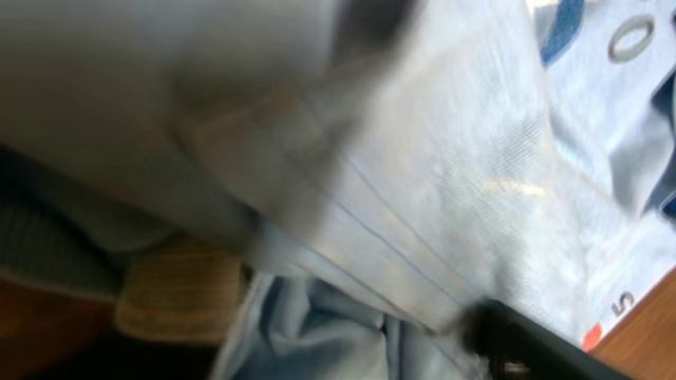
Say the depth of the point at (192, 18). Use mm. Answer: 66 mm
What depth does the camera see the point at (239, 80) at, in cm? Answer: 6.7 cm
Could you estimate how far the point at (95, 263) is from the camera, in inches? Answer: 3.0 in
